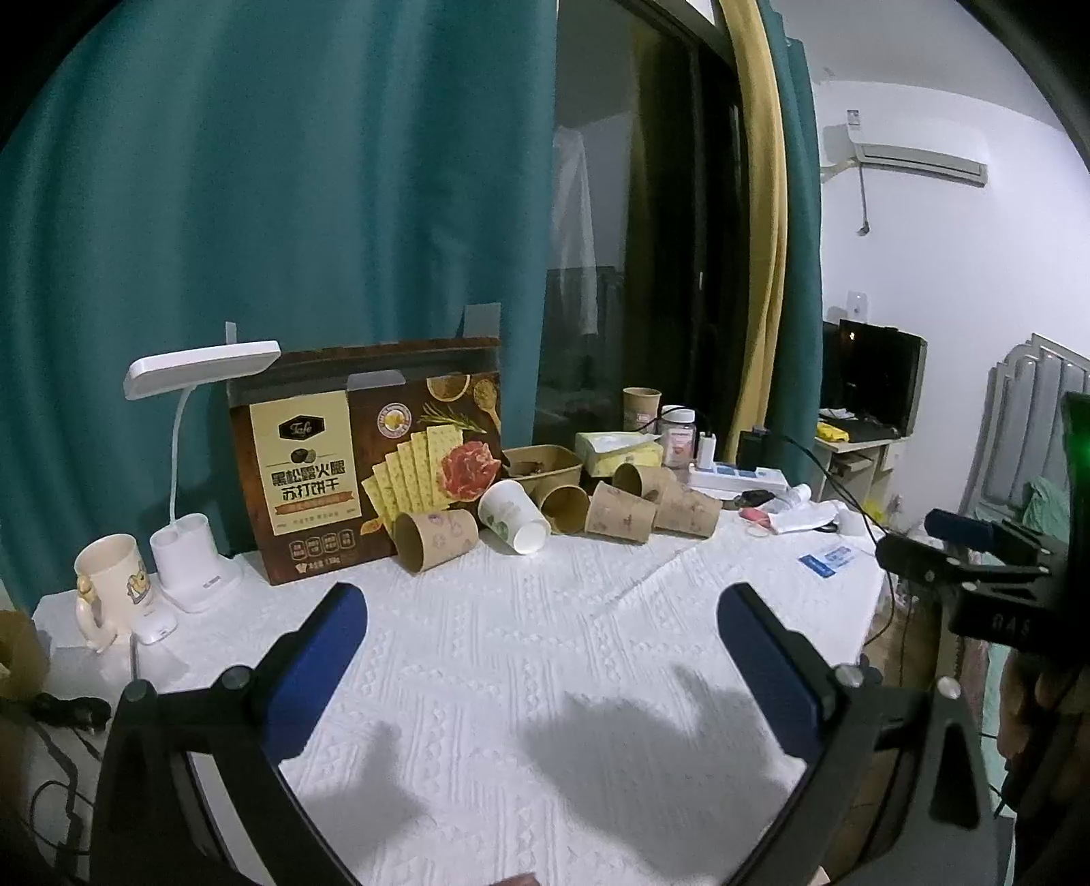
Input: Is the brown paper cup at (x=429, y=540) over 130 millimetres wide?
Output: no
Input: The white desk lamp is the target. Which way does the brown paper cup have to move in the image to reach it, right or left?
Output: left
